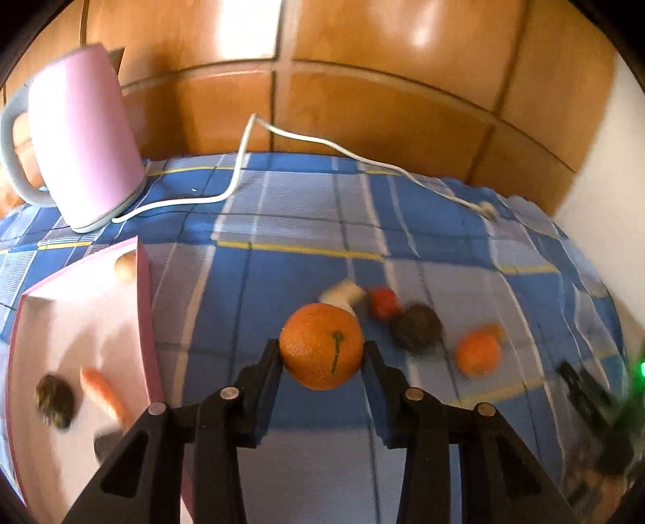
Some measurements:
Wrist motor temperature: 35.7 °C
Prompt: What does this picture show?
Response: A black gripper reaches towards an orange and other small food-like items on a blue checked cloth, with a pink-rimmed tray and a kettle at the left and shiny brown tiles behind.

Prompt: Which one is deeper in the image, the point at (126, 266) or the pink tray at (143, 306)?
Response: The point at (126, 266).

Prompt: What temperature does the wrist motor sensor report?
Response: 35.7 °C

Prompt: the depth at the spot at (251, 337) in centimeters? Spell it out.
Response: Seventeen centimetres.

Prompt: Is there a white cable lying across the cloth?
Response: Yes, there is.

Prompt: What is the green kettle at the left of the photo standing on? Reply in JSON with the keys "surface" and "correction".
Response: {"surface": "a checked cloth", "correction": "the kettle is pink, not green"}

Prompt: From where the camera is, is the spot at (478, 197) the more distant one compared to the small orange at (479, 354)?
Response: Yes.

